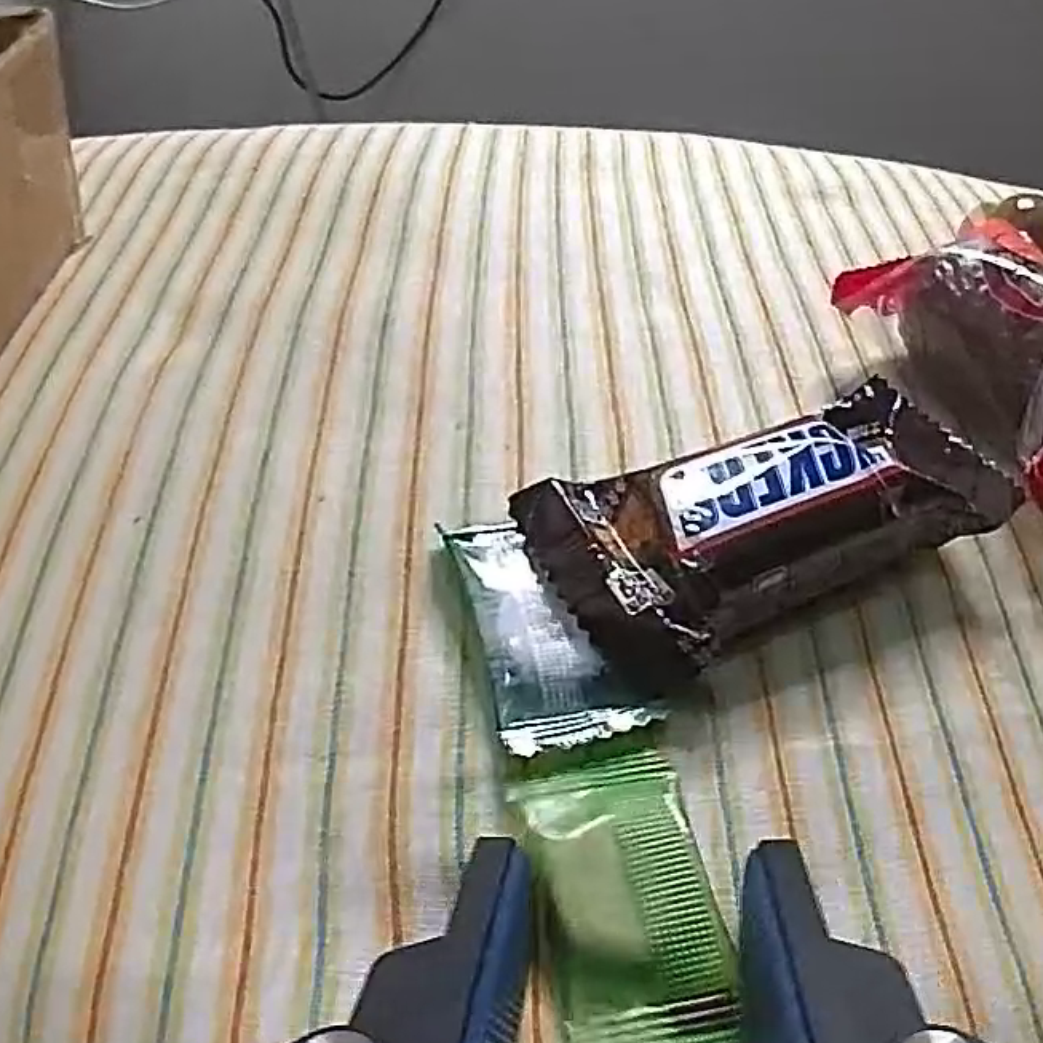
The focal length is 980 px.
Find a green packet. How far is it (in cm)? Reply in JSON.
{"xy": [642, 971], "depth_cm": 11.5}
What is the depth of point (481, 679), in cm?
14.5
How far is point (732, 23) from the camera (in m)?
0.534
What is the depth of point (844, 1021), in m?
0.086
